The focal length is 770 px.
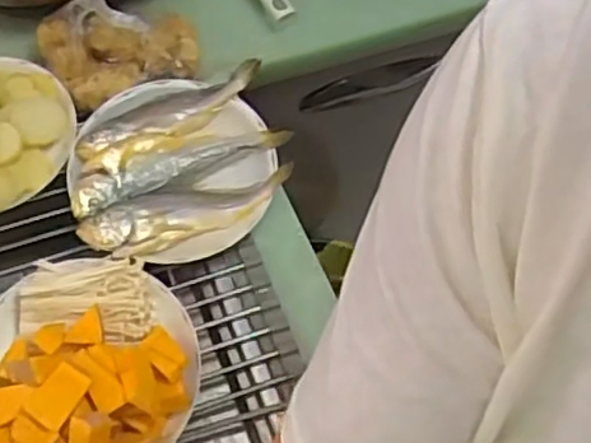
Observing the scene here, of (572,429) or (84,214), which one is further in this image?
(84,214)

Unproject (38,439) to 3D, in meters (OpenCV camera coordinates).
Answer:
(-0.179, 0.152, 0.529)

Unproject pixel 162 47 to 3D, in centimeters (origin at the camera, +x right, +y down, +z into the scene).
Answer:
(-13.2, -17.2, 74.0)

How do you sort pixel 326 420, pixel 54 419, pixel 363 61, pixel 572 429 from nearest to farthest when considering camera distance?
pixel 572 429, pixel 326 420, pixel 54 419, pixel 363 61

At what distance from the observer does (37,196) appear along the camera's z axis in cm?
66.7

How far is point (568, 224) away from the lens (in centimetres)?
24.1

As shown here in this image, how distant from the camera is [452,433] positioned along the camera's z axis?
0.310 metres

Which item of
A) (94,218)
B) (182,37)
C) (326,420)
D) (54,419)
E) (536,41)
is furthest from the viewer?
(182,37)

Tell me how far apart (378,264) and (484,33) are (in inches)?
3.60

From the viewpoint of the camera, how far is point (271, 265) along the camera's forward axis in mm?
677

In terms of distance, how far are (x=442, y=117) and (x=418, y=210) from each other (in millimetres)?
34

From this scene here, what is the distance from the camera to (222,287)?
66.8 centimetres

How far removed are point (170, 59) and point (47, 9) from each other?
0.147 metres

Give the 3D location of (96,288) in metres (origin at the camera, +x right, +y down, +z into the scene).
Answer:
(-0.157, 0.053, 0.596)

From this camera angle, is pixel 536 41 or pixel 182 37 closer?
pixel 536 41

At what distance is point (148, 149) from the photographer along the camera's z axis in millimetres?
671

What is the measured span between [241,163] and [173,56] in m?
0.144

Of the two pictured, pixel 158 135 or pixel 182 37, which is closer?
pixel 158 135

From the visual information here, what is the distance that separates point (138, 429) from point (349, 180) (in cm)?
72.9

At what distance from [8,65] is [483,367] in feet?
1.876

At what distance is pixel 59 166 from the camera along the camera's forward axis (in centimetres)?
67.5

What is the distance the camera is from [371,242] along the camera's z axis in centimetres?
30.3

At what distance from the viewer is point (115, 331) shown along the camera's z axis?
59.4cm
